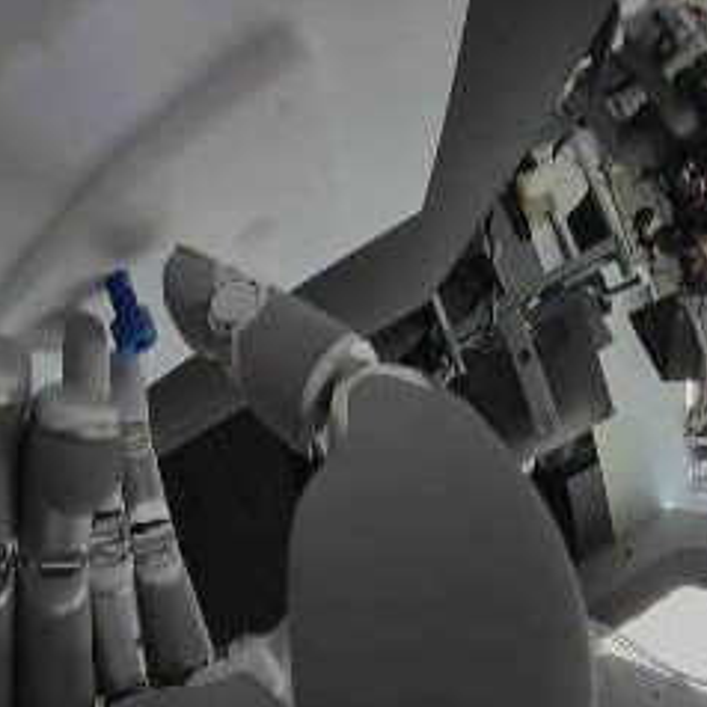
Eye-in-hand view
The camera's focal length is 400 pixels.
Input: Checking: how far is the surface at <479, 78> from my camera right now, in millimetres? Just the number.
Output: 149
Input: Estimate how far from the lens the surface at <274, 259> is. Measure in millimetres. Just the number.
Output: 182
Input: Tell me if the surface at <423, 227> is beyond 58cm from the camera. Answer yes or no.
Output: no
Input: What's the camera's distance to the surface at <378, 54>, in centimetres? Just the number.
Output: 10.5
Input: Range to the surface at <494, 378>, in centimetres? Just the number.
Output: 131.3
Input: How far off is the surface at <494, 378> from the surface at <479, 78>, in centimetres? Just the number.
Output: 124.2
